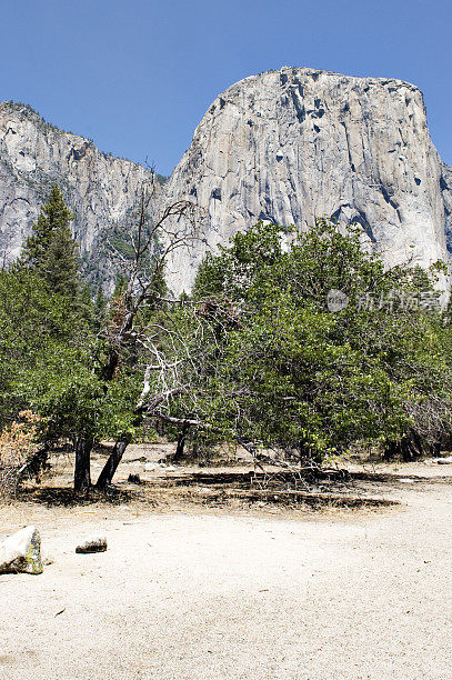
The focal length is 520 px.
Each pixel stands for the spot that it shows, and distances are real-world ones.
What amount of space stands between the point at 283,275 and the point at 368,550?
996 cm

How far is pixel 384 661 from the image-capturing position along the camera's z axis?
425 centimetres

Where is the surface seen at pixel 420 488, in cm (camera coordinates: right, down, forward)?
(555, 421, 1558)

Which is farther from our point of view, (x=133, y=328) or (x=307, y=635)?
(x=133, y=328)

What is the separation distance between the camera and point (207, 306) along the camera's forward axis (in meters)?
15.0

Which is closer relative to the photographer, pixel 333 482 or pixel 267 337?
pixel 267 337

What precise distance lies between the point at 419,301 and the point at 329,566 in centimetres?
1428

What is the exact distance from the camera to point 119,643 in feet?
14.6

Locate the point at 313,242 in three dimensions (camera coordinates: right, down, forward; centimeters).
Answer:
(287, -320, 1706)

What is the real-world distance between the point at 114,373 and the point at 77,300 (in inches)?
1067

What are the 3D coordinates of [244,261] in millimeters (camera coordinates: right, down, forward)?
(658, -2765, 18238)

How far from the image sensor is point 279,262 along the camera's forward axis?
16.9 metres

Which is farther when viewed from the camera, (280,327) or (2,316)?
(2,316)

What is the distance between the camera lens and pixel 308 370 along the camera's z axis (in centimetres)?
1218

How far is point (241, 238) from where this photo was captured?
59.1ft

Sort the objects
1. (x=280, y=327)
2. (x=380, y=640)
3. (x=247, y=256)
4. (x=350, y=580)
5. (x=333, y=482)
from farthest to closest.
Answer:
(x=247, y=256), (x=333, y=482), (x=280, y=327), (x=350, y=580), (x=380, y=640)

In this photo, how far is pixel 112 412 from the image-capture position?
11.0 meters

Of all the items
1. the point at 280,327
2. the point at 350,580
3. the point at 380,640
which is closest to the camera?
the point at 380,640

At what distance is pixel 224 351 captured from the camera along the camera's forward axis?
43.7 ft

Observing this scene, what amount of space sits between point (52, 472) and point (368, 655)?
48.1 feet

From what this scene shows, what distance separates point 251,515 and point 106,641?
6.71 metres

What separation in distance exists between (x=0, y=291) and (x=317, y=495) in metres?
15.7

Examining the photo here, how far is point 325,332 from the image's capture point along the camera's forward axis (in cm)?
1261
